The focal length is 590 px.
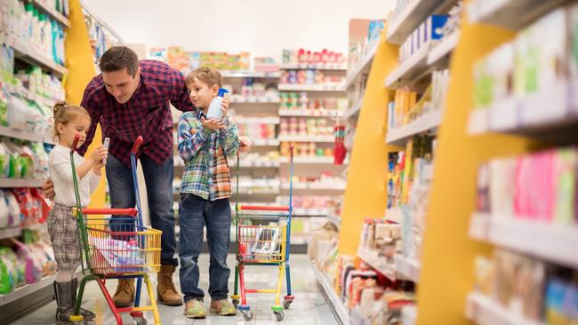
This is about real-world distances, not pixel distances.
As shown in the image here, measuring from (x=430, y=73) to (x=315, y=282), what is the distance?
8.88 ft

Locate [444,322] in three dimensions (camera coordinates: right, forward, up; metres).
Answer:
(0.40, 1.52, -0.41)

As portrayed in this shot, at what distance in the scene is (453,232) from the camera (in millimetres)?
1509

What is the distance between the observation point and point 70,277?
3148 millimetres

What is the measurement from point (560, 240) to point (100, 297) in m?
3.67

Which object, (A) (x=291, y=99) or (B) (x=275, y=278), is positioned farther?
(A) (x=291, y=99)

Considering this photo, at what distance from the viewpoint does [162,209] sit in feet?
12.4

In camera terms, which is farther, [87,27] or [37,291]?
[87,27]

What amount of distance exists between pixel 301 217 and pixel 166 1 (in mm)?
3662

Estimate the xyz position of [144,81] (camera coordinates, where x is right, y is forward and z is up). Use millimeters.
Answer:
(-867, 3564, 488)

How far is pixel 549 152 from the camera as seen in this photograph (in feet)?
3.84

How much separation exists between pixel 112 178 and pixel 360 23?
2.96 metres

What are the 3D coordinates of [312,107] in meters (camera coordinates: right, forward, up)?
(0.32, 8.08, 0.76)

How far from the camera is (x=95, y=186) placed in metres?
3.38

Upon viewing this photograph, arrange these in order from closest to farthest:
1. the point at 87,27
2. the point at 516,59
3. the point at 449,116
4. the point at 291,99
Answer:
the point at 516,59 → the point at 449,116 → the point at 87,27 → the point at 291,99

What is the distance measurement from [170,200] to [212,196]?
528 millimetres

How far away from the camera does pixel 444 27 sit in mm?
2246

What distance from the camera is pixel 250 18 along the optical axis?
28.1ft

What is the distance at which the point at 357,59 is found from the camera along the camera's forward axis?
477 cm

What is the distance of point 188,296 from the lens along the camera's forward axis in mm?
3451

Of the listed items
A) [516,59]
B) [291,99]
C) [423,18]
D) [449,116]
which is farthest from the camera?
[291,99]

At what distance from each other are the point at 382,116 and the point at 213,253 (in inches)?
50.2

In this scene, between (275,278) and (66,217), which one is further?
(275,278)
